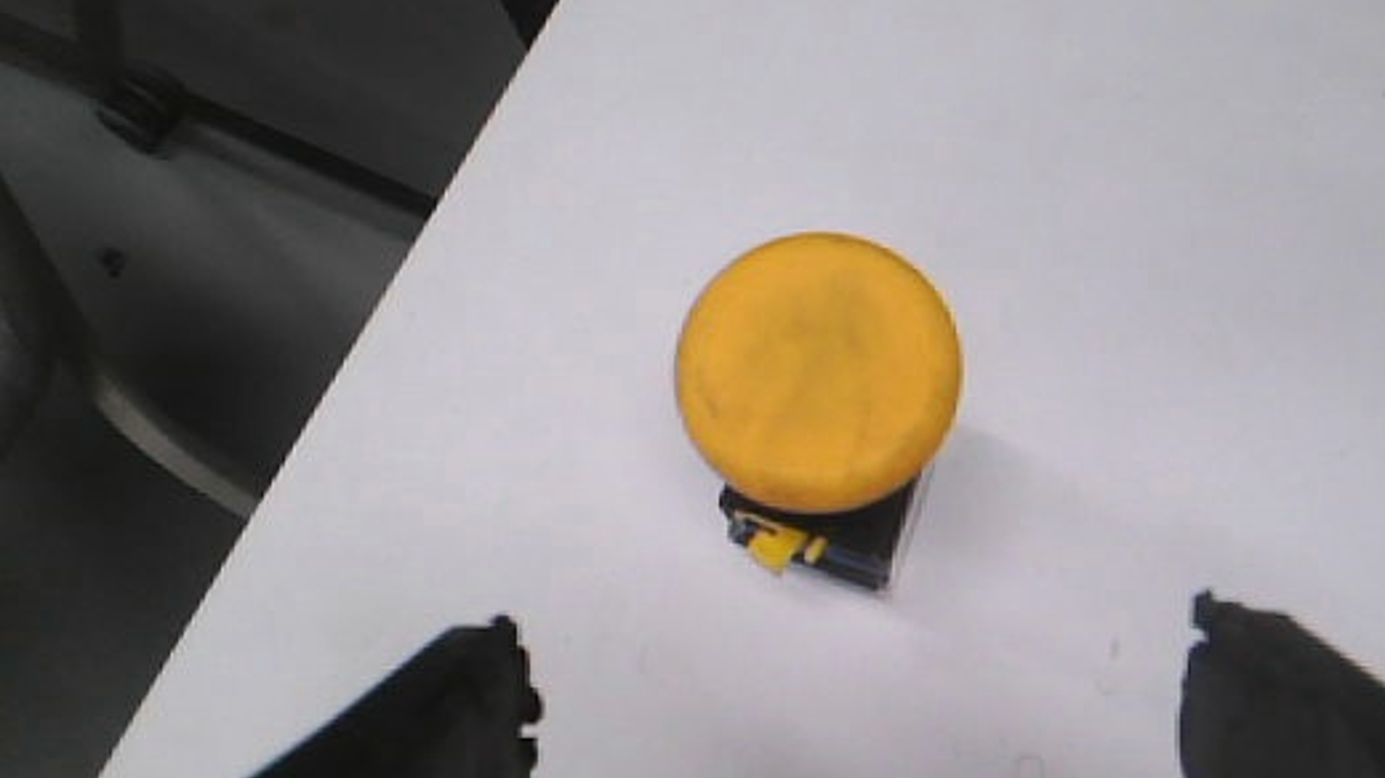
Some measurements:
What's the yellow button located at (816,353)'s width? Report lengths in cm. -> About 3.7 cm.
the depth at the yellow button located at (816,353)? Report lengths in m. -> About 0.171 m.
